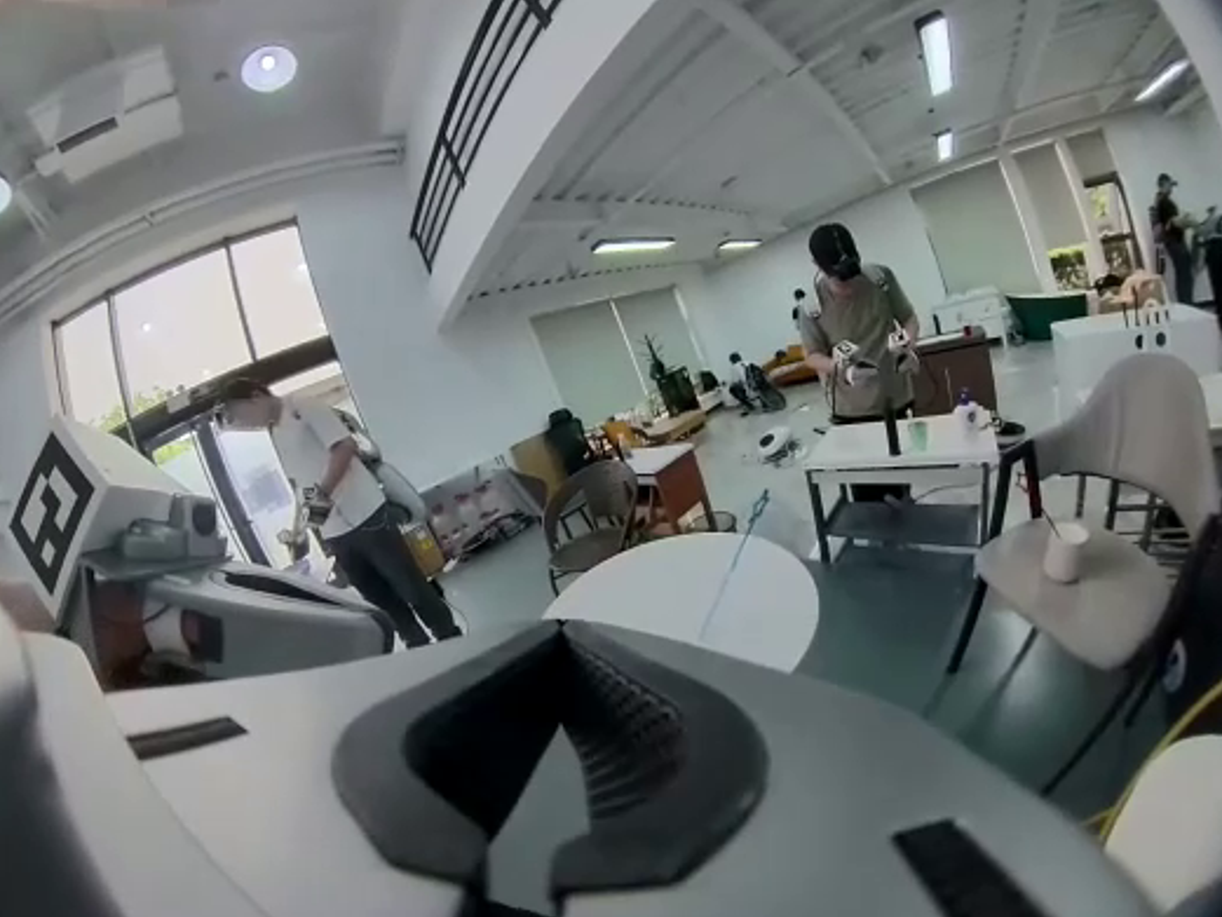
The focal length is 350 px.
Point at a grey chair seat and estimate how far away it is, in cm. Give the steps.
Position in the image: (592, 549)
Endpoints: (551, 569), (624, 532)
Apparent size = sqrt((624 - 551)^2 + (569 - 532)^2) = 82 px
Real size: about 38.9 cm
Depth = focal length * real size / apparent size = 350 * 38.9 / 82 = 166.0 cm
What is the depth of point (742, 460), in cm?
353.3
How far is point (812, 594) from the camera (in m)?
0.468
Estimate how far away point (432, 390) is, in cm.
405.5
